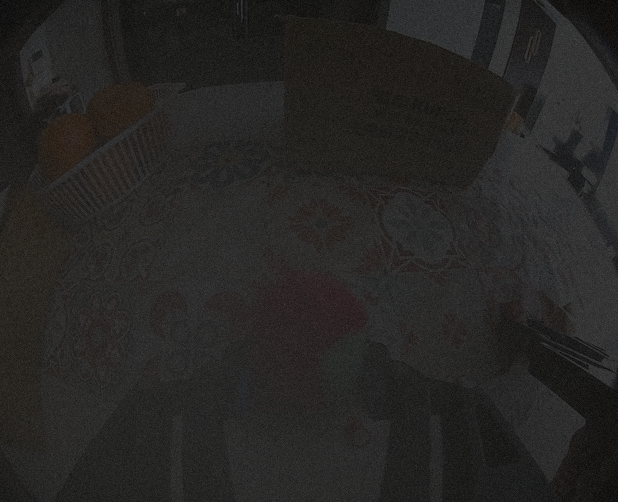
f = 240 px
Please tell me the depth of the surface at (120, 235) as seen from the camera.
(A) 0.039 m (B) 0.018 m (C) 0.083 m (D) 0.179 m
D
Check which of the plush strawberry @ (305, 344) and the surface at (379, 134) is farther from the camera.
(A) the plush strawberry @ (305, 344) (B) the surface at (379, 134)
B
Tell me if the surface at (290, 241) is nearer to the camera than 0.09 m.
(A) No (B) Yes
A
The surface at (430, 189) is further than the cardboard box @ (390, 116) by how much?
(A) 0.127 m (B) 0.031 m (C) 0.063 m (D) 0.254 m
C
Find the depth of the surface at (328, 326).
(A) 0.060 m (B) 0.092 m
B
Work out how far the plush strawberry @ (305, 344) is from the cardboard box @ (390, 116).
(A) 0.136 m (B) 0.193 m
B
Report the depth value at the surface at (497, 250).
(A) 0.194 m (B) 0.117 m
A
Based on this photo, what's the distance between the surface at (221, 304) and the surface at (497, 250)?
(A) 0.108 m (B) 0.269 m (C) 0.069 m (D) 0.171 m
B
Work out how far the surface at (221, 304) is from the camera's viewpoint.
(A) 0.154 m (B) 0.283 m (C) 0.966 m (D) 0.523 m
A
